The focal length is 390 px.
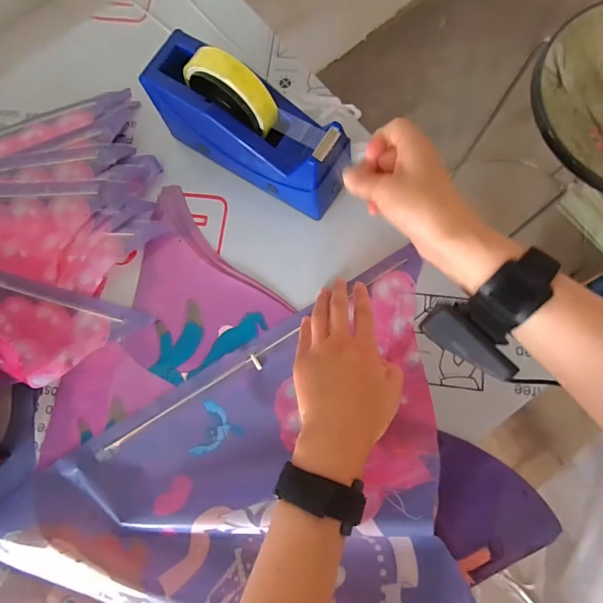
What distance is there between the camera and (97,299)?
0.416 metres

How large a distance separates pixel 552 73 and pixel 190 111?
446mm

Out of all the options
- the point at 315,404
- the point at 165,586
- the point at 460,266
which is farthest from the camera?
the point at 165,586

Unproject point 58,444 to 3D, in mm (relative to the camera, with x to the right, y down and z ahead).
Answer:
(-246, 145, 398)

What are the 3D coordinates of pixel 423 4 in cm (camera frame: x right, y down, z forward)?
(32.5, -79.1, 102.1)

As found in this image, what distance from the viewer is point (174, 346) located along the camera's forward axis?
15.97 inches

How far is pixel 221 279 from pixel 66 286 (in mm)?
167

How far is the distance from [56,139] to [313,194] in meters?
0.309

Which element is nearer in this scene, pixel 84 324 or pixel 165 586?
pixel 165 586

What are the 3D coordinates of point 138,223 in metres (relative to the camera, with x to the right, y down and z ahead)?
(-0.179, -0.086, 0.427)

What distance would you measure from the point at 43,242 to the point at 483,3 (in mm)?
1218

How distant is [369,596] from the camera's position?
1.136 feet

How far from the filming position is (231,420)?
38.8 cm

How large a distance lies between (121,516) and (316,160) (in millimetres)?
375

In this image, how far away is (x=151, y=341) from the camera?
0.406 m

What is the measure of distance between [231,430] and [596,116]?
0.554 meters

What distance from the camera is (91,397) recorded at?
1.332 ft

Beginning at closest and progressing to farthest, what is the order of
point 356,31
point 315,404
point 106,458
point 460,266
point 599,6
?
point 460,266 < point 315,404 < point 106,458 < point 599,6 < point 356,31

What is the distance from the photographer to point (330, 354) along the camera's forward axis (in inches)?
12.93

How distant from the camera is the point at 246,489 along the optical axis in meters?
0.369

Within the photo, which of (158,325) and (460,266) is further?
(158,325)

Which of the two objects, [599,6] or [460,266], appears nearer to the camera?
[460,266]

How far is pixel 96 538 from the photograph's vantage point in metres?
0.366
